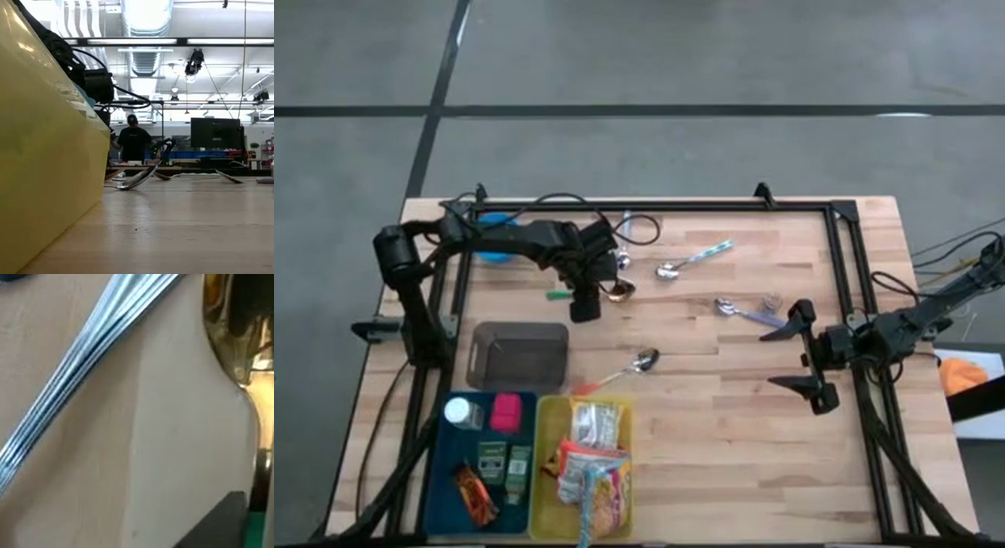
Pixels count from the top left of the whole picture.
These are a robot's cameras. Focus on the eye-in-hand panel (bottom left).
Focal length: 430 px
[request] how far away is pixel (x=251, y=276) from the camera in this shot
(Unit: inches)
[reply] 3.9 in
[request] So is pixel (x=144, y=500) further from the camera than 2 in, would you say?
[reply] yes
[request] what is distance of pixel (x=253, y=349) to the camera
(Unit: inches)
[reply] 4.0 in
